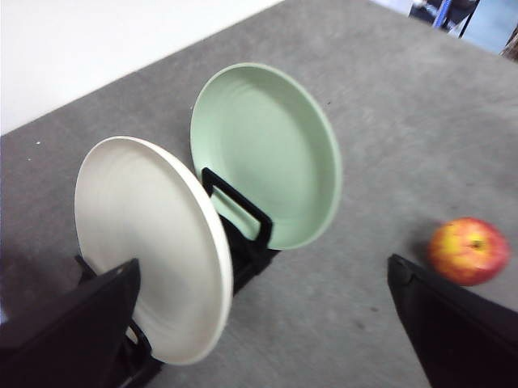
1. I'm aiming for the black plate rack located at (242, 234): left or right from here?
left
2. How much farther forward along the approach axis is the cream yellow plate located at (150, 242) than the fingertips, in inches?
7.5
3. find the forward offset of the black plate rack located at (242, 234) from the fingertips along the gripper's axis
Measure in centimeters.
26.7
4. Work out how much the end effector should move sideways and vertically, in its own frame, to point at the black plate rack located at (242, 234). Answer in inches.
left by 1.0, then down by 4.7
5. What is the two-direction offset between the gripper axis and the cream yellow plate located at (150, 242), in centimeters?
left by 10.6, then down by 9.0
